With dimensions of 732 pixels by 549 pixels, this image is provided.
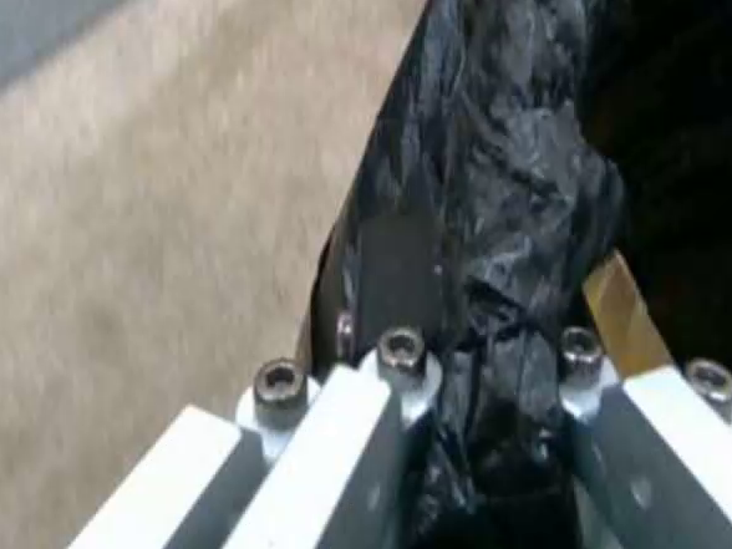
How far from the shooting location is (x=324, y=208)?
50.7 centimetres

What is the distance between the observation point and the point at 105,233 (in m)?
0.467

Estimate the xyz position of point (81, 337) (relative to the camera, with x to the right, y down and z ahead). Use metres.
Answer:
(-0.197, 0.032, 0.434)

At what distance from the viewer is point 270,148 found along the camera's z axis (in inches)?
20.58

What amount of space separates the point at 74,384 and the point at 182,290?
0.085 meters

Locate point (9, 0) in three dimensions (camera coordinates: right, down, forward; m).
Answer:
(-0.282, -0.163, 0.477)

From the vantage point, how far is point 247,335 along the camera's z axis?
0.453m

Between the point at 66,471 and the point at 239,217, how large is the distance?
0.180 meters

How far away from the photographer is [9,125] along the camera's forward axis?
1.601ft

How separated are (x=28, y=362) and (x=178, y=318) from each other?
3.87 inches

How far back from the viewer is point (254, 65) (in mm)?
556

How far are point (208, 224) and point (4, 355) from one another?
15.2 cm

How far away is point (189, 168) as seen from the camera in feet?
1.640

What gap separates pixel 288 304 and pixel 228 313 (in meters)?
0.044

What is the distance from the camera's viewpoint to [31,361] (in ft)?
1.384

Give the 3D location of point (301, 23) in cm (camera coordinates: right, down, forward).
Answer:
(-6.3, -18.7, 58.8)

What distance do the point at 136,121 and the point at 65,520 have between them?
243 millimetres

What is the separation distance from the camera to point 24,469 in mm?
395
